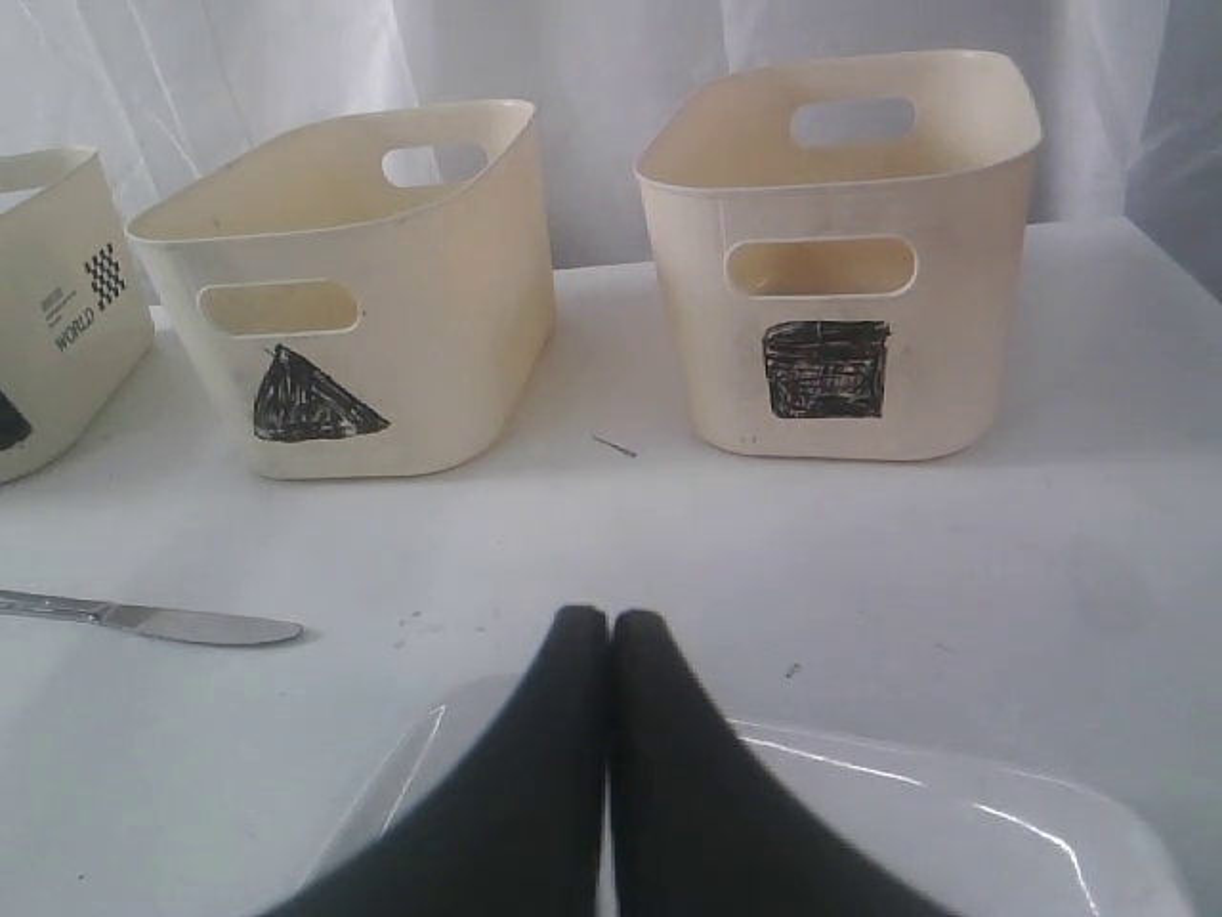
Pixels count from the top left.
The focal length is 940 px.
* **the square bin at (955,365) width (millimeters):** 167
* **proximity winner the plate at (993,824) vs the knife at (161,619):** plate
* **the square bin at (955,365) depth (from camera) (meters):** 0.452
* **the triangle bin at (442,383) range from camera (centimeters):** 51.9
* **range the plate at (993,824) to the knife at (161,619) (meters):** 0.397
